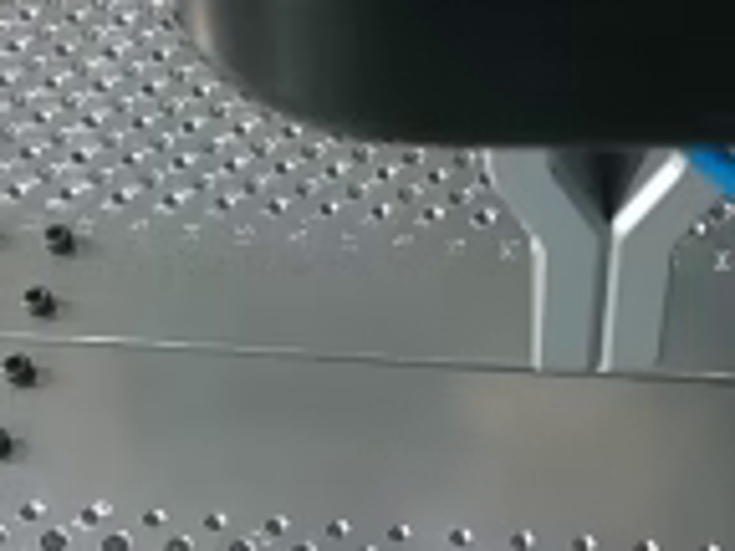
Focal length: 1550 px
How far is the spot at pixel (712, 512) from me, looking through this camera? 49.9cm
Estimate the real-world distance between the spot at pixel (150, 533) and the spot at pixel (589, 543). 14.1cm
Does the spot at pixel (222, 155) lie beyond 30cm of the camera? (yes/no) yes
How far off is the spot at pixel (150, 533) from whoever took this picture? 50.4cm
